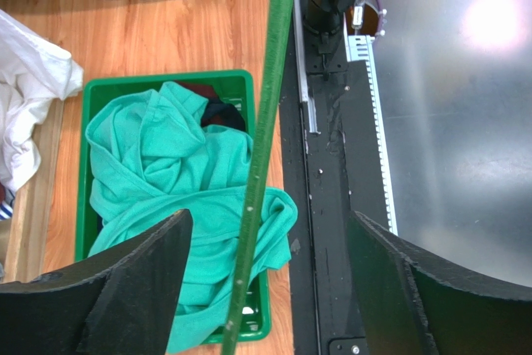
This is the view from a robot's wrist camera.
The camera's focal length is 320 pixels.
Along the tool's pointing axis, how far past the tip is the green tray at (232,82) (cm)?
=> 33.8
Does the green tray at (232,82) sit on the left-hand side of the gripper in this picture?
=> yep
